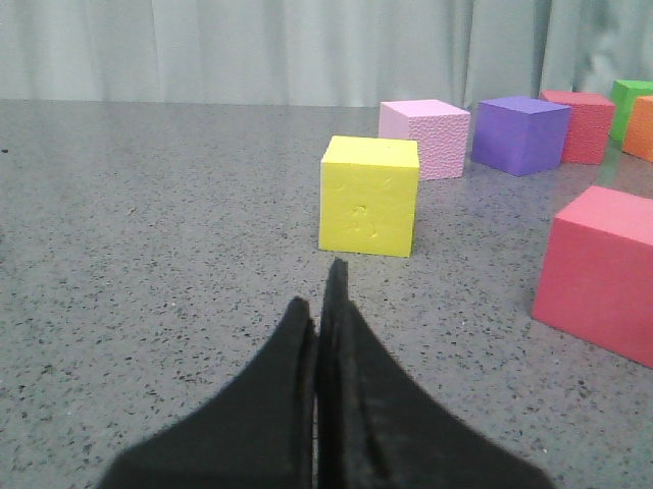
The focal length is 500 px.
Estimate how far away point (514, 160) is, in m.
0.468
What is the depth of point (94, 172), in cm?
45.7
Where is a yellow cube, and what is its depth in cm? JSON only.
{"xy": [370, 173], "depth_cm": 30.3}
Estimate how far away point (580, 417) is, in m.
0.204
